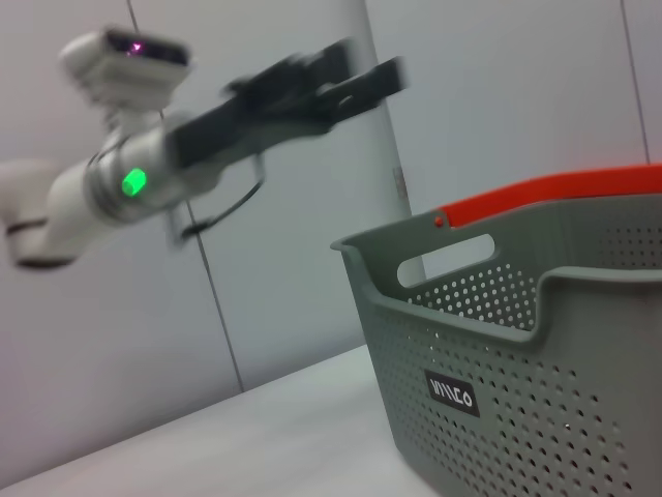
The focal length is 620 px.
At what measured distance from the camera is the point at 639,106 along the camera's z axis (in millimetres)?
539

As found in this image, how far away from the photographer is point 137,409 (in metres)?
0.83

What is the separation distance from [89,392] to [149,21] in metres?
0.47

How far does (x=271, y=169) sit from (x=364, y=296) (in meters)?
0.42

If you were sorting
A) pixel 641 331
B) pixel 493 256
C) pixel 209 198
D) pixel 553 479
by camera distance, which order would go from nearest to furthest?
pixel 641 331 → pixel 553 479 → pixel 493 256 → pixel 209 198

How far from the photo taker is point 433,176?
0.85 metres

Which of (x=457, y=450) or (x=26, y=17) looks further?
(x=26, y=17)

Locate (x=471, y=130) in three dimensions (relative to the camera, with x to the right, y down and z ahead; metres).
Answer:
(0.160, -0.143, 0.751)

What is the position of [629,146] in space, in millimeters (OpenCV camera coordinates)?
(258, -92, 559)

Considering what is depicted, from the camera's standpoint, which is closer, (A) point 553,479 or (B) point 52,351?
(A) point 553,479

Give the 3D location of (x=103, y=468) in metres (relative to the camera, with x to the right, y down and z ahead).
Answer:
(-0.257, 0.240, 0.697)

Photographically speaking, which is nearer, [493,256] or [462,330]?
[462,330]

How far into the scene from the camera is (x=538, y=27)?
61.6 cm

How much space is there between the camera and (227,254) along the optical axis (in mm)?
852

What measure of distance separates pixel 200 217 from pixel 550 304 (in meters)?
0.62

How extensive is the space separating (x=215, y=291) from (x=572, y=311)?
2.085 feet

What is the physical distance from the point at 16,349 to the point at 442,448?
0.56 meters

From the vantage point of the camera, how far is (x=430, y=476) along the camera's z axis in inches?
19.08

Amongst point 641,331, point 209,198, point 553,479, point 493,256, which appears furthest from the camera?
point 209,198

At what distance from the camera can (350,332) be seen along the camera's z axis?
92.9 cm

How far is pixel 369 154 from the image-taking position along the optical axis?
0.91 m

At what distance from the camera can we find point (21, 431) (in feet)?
2.52

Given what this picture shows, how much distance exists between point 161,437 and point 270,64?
19.40 inches
